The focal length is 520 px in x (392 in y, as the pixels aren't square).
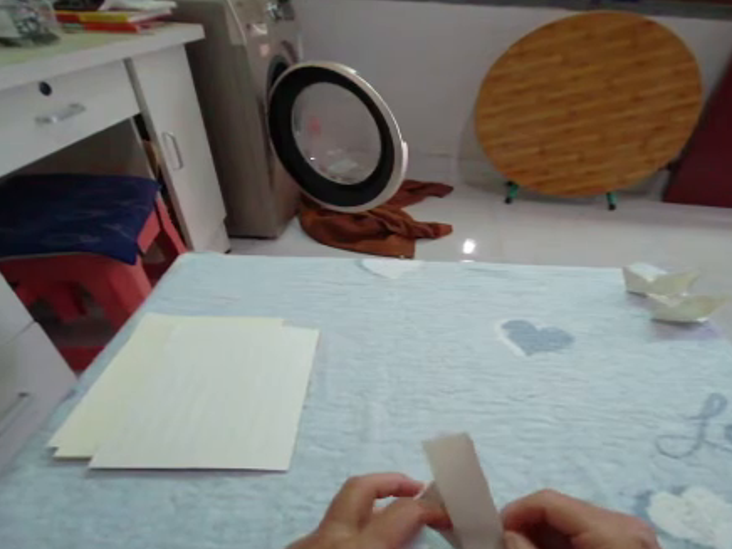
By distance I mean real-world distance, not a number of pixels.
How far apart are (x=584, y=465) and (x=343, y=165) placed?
4.482 feet

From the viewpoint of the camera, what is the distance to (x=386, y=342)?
0.497 metres

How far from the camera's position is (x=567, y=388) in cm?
43.7

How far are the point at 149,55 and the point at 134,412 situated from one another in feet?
3.250

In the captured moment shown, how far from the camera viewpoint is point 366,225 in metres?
1.753

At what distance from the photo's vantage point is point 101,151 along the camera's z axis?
1.081 m

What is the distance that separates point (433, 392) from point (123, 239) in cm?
65.9

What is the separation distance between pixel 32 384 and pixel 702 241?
79.07 inches

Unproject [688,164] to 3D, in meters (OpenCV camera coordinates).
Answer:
(1.375, -0.621, 2.131)

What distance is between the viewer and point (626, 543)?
222mm

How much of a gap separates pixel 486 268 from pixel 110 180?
2.547 feet

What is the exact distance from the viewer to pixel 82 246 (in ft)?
2.768

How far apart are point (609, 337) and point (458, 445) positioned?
1.021ft

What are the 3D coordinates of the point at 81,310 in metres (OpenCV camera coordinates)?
(-0.706, 0.123, 1.384)

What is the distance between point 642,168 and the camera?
2.076 meters

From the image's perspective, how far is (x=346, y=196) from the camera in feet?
4.742

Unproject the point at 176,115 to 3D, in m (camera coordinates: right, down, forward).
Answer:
(-0.398, -0.449, 1.192)

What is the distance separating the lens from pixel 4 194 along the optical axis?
39.46 inches
